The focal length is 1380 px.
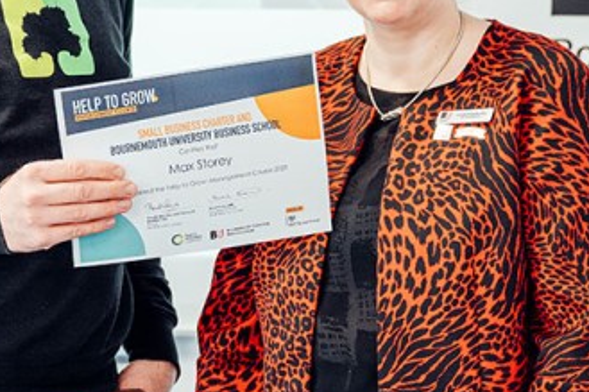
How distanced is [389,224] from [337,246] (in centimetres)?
8

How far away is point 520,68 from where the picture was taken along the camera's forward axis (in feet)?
5.56

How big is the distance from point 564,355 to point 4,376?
2.28 ft

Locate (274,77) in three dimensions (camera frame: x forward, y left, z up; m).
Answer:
(1.67, 0.02, 0.14)

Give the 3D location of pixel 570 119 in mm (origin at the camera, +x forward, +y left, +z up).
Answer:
(1670, -332, 93)

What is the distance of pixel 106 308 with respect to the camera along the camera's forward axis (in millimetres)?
1866

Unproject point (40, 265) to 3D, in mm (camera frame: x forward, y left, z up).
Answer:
(1773, 327, -90)

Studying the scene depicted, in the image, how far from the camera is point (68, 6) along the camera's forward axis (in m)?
1.84

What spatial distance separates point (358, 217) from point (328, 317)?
0.42 ft

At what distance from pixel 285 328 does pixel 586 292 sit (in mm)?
372

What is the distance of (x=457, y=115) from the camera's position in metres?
1.70

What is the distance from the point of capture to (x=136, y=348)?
2.03 m

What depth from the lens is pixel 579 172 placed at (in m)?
1.65

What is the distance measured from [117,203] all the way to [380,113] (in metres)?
0.36

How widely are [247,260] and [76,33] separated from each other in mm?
383

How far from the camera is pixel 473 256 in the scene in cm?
165

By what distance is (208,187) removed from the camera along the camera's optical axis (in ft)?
5.56

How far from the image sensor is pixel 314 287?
67.5 inches
